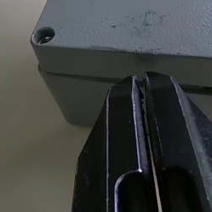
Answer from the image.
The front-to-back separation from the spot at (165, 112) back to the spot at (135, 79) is 2.2cm.
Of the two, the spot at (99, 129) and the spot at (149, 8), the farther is the spot at (149, 8).
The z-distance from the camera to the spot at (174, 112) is 7.8cm.
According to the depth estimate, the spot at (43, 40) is 11.3cm from the camera.
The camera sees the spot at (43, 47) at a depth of 10.7cm.
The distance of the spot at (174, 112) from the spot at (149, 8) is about 4.5cm.
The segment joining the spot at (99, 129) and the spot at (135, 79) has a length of 2.8cm.
